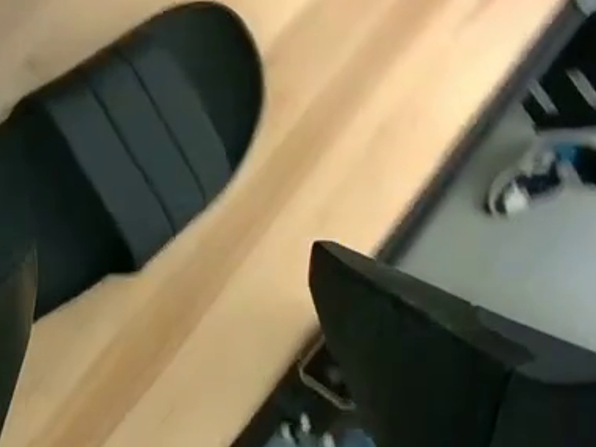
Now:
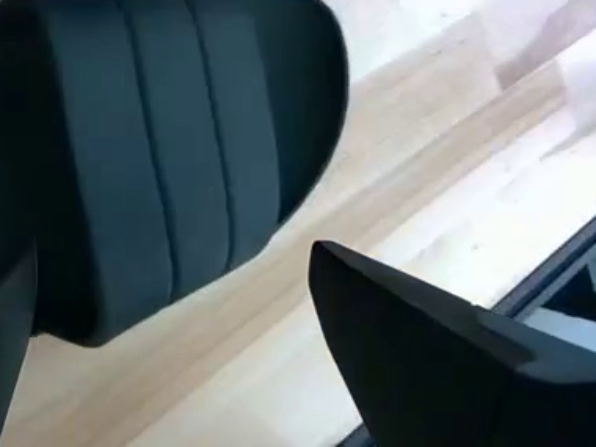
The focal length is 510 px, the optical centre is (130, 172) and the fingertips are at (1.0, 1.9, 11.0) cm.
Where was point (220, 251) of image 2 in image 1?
[197, 198]
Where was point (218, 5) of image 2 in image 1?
[145, 51]
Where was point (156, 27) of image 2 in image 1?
[111, 84]
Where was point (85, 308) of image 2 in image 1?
[126, 254]
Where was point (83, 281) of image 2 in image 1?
[118, 240]
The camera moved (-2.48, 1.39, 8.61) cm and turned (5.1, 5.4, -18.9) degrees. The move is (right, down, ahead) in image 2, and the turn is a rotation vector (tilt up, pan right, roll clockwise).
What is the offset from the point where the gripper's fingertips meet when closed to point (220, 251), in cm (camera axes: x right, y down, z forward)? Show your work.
Same point in image 1: (197, 198)
Lens distortion: small
Without the rotation = (197, 198) rotated by (-5.1, -5.4, 18.9) degrees = (130, 255)
Disparity in x = 130 - 220 = -90 px
Pixels from centre = 130 - 130 = 0 px
Depth = (focal length · move right - pixels from centre · move ahead) / disparity = (510 · (-2.48) - 0 · 8.61) / (-90) = (-1264.8 - 0) / (-90) = -1264.8 / (-90) = 14.1 cm
Right of the camera = (x - centre x) · depth / focal length = (220 - 130) · 14.1 / 510 = 2.5 cm
Down from the camera = (y - centre y) · depth / focal length = (251 - 172) · 14.1 / 510 = 2.2 cm
From the fingertips = (right, down, depth) - fingertips = (2.5, 2.2, 14.1) - (1.0, 1.9, 11.0) = (1.5, 0.3, 3.1) cm
Would the fingertips close on that exact spot? no
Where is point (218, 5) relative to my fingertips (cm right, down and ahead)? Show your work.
Same point in image 1: (145, 51)
Lens distortion: small
Without the rotation = (145, 51) rotated by (-5.1, -5.4, 18.9) degrees = (128, 101)
Disparity in y = 101 - 5 = 96 px
Pixels from centre = 101 - 172 = -71 px
Depth = (focal length · move down - pixels from centre · move ahead) / disparity = (510 · 1.39 - (-71) · 8.61) / 96 = (708.9 - (-611.31)) / 96 = 1320.21 / 96 = 13.8 cm
Right of the camera = (x - centre x) · depth / focal length = (218 - 130) · 13.8 / 510 = 2.4 cm
Down from the camera = (y - centre y) · depth / focal length = (5 - 172) · 13.8 / 510 = -4.5 cm
From the fingertips = (right, down, depth) - fingertips = (2.4, -4.5, 13.8) - (1.0, 1.9, 11.0) = (1.4, -6.4, 2.8) cm
Would the fingertips close on that exact spot? no
